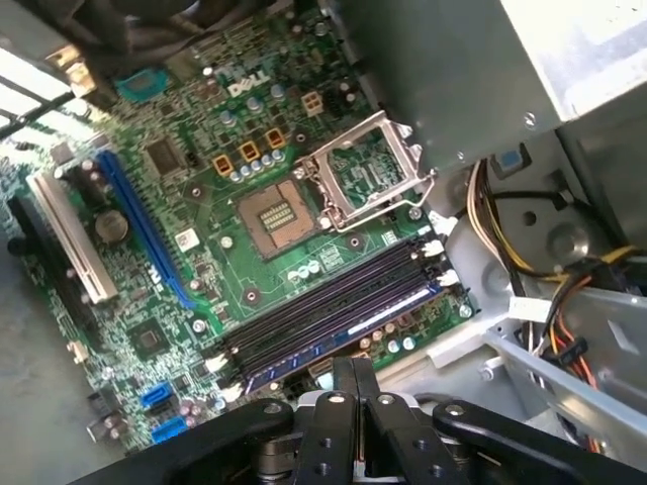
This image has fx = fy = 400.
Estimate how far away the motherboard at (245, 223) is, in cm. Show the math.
True span ≈ 25.2 cm
Endpoints: (51, 309), (418, 148)
Span in the image = sqrt((418 - 51)^2 + (309 - 148)^2) = 401 px
Distance = focal length * true span / span in the image = 400 * 25.2 / 401 = 25.1 cm
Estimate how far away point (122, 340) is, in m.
0.26
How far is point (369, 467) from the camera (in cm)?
11.1
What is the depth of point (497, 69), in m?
0.13
